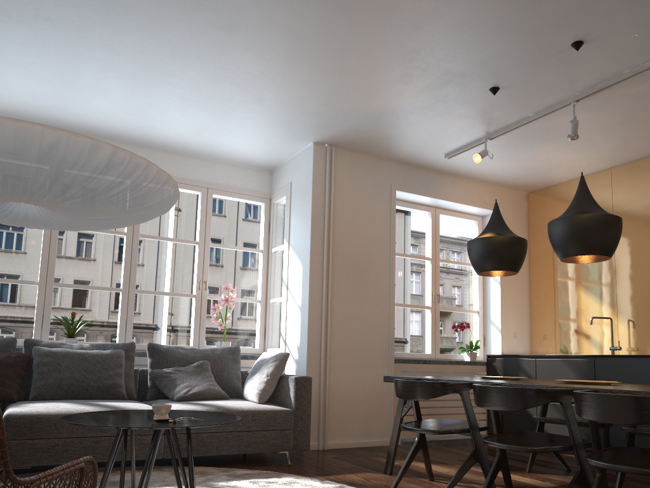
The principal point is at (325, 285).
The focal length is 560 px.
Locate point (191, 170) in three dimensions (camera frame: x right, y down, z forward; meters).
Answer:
(-1.34, -1.16, 5.62)

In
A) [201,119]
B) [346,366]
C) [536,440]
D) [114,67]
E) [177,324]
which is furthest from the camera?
[177,324]

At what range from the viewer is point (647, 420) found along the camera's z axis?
2.12 meters

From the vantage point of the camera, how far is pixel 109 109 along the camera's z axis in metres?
4.66

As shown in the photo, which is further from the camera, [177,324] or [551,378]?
[177,324]

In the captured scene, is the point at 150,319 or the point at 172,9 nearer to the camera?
the point at 172,9

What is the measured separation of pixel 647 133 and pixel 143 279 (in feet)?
183

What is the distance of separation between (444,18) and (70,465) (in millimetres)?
3045

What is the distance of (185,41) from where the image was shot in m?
3.63

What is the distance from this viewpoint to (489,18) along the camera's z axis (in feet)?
10.8

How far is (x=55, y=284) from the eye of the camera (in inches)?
194

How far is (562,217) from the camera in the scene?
327 cm

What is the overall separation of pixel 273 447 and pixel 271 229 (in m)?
2.53

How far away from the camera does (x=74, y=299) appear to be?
180 feet

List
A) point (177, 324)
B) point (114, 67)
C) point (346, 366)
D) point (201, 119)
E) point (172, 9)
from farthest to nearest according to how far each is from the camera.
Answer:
1. point (177, 324)
2. point (346, 366)
3. point (201, 119)
4. point (114, 67)
5. point (172, 9)

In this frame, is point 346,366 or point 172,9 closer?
point 172,9

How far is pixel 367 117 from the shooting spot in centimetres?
467

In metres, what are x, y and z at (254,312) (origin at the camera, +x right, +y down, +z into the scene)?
(-6.86, 2.61, 54.92)

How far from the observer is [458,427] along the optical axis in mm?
3322

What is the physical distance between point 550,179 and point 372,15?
355cm

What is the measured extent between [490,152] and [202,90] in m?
2.52

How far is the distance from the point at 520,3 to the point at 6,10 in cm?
301

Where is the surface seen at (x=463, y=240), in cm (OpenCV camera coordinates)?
(1528, -506, 6214)
